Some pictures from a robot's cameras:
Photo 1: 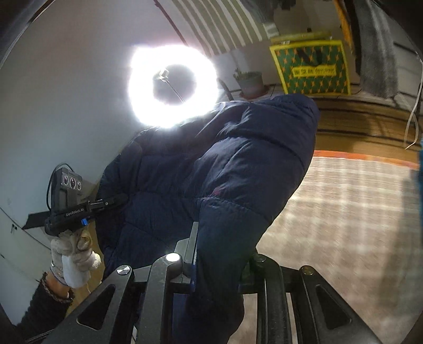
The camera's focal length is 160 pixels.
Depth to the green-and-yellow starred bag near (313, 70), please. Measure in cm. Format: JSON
{"estimate_cm": 45.8}
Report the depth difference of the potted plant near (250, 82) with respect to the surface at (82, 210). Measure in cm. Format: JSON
{"estimate_cm": 50.6}
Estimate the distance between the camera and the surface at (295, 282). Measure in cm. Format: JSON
{"estimate_cm": 6.5}
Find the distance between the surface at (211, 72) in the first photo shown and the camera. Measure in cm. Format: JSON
{"estimate_cm": 44.8}
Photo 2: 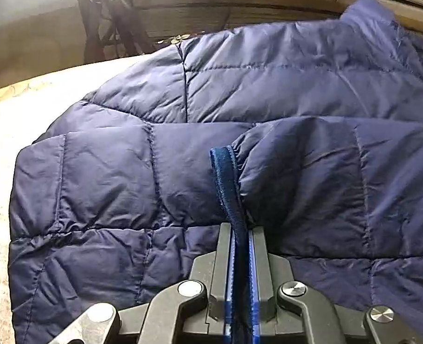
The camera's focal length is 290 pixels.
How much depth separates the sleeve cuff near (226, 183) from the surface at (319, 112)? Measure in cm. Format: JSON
{"estimate_cm": 4.1}
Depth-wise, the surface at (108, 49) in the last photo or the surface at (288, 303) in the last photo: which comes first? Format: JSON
{"estimate": "surface at (288, 303) in the last photo"}
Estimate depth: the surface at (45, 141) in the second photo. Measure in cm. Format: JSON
{"estimate_cm": 16.0}
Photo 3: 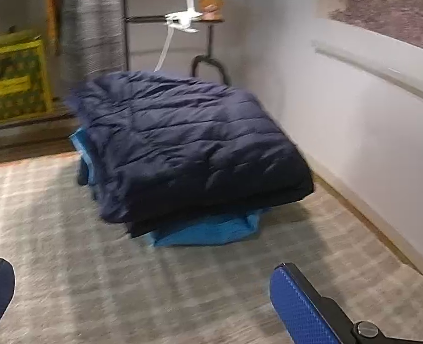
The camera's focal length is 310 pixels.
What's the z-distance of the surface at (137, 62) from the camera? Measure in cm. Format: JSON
{"estimate_cm": 145.8}
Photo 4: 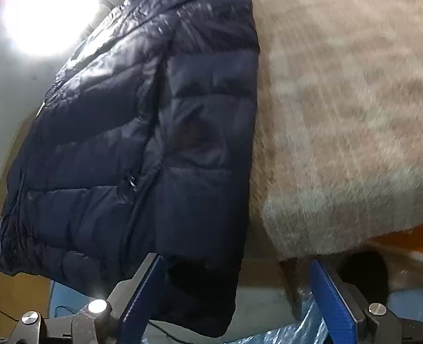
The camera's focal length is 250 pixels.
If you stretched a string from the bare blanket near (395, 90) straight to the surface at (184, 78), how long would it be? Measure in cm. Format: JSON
{"estimate_cm": 13.1}
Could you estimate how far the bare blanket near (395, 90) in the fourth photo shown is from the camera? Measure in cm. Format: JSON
{"estimate_cm": 11.0}
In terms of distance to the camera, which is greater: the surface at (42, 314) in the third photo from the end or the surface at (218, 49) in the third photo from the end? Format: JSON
{"estimate": "surface at (218, 49) in the third photo from the end"}
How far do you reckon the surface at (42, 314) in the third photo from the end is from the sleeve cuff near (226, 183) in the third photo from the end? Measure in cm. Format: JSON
{"estimate_cm": 10.4}
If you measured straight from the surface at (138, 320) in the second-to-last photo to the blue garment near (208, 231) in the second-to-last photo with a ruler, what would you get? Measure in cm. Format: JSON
{"estimate_cm": 15.1}
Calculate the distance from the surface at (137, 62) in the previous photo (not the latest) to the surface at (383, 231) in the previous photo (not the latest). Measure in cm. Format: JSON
{"estimate_cm": 133.7}
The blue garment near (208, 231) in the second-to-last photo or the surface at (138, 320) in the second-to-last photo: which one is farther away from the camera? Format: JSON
{"estimate": "blue garment near (208, 231) in the second-to-last photo"}
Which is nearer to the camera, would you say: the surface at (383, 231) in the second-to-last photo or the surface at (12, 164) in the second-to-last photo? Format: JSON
{"estimate": "surface at (12, 164) in the second-to-last photo"}
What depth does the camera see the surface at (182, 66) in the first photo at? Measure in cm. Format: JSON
{"estimate_cm": 41.1}
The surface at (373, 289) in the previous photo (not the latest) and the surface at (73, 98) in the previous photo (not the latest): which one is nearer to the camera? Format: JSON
{"estimate": "surface at (373, 289) in the previous photo (not the latest)"}
